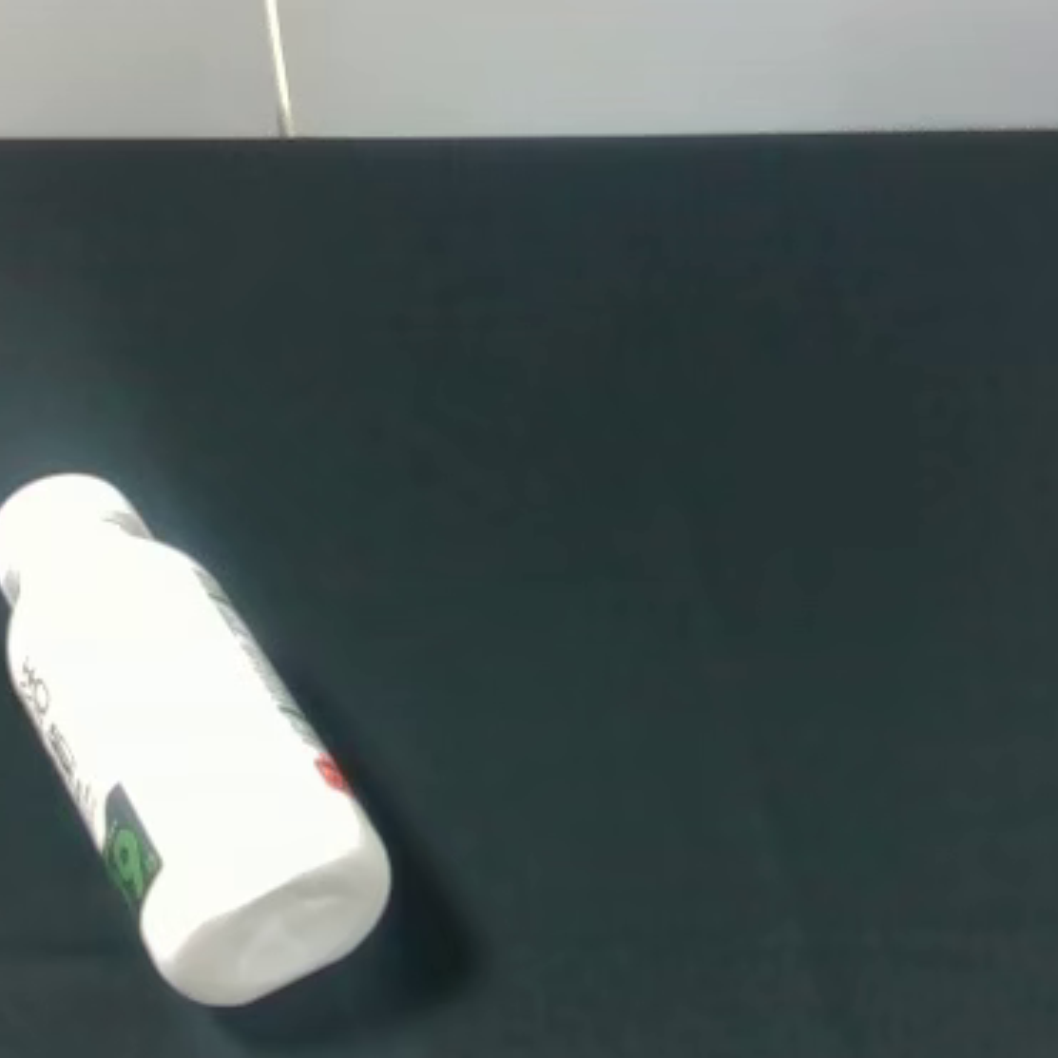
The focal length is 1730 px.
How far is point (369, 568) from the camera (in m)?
0.481
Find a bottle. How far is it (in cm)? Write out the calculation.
Pixel: (246, 856)
Edge pixels: (63, 783), (274, 676)
Span in pixels = sqrt((274 - 63)^2 + (783 - 676)^2) = 237 px
Real span ≈ 5.4 cm
Distance from the camera = focal length * real span / span in pixels = 1730 * 5.4 / 237 = 39.4 cm
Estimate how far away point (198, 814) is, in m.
0.370
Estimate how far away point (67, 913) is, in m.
0.406
